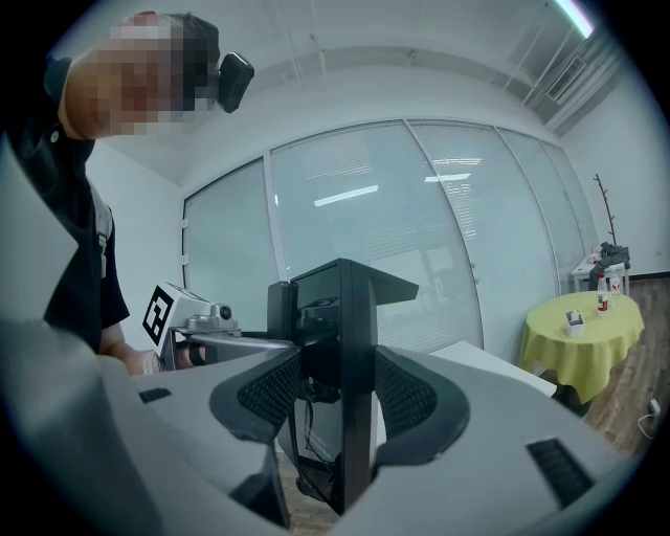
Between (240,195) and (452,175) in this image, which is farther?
(240,195)

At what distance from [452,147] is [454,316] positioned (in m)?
1.22

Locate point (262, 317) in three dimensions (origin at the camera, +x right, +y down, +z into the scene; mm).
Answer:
(-453, 307, 884)

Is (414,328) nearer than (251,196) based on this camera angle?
Yes

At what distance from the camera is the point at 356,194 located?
901 mm

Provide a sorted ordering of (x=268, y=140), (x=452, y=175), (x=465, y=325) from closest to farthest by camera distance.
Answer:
(x=465, y=325) → (x=452, y=175) → (x=268, y=140)

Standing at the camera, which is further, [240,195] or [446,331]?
[240,195]

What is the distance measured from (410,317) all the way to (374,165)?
3.138 ft

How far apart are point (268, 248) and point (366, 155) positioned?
885 millimetres

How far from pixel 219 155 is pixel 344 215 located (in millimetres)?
1286

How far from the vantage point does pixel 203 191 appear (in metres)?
1.05

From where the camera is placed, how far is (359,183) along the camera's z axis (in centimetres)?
90.6

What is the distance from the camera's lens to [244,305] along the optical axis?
2.969 feet

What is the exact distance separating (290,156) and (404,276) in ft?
3.65

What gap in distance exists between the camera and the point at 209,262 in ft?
3.17

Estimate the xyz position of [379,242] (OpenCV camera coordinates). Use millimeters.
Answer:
(237, -139, 862)

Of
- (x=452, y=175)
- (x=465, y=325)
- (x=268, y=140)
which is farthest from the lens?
(x=268, y=140)

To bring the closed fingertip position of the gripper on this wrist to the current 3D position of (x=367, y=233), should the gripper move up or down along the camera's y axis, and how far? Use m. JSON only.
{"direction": "up", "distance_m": 0.240}

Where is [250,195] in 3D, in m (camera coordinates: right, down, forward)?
(-0.608, -0.507, 0.980)

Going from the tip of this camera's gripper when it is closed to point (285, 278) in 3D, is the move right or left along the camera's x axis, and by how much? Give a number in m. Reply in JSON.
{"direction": "left", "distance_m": 0.286}

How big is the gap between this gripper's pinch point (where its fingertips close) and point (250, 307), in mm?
973

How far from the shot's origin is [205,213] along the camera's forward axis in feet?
3.34

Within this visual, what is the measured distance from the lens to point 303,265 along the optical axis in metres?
0.89

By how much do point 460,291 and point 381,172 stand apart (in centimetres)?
87.2

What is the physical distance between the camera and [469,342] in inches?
29.29

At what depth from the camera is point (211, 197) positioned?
1.03m

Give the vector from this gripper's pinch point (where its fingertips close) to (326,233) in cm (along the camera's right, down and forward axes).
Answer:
(-5.6, -24.3, 78.7)
